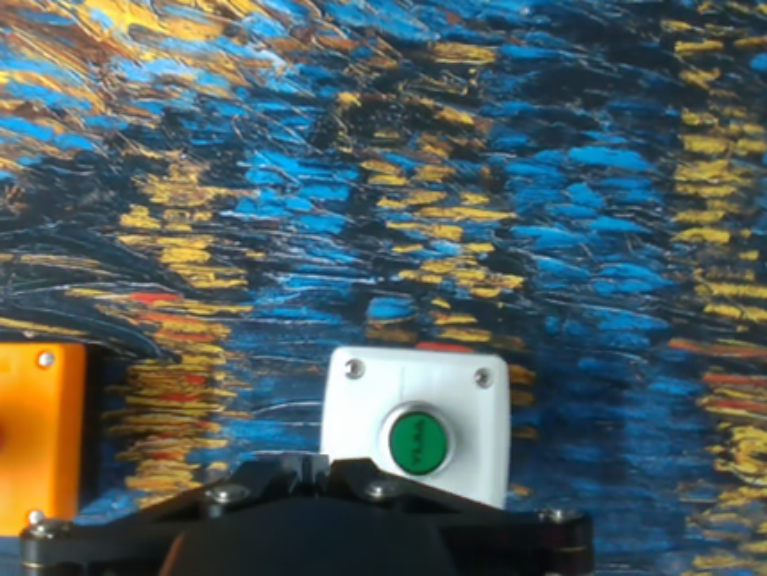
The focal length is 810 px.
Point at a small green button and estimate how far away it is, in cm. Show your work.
Location: (417, 439)
Edge pixels: (397, 422), (440, 465)
Size in the image = √((440 − 397)² + (465 − 422)²) = 61 px
Physical size ≈ 2.3 cm
Distance from the camera = focal length × physical size ÷ size in the image = 810 × 2.3 ÷ 61 = 30.5 cm
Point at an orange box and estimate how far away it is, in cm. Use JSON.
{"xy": [27, 381], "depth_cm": 33.9}
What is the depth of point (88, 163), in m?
0.416
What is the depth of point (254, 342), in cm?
40.3
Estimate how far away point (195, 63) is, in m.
0.421
